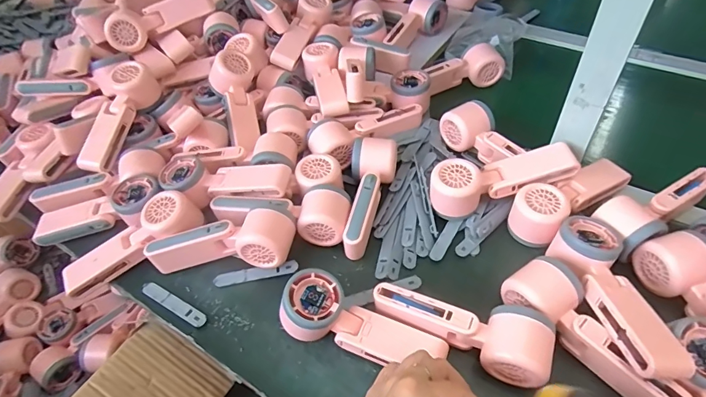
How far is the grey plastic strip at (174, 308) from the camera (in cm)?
46.7
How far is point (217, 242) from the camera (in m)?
0.459
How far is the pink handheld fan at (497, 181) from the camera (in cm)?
50.3
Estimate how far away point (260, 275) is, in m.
0.482
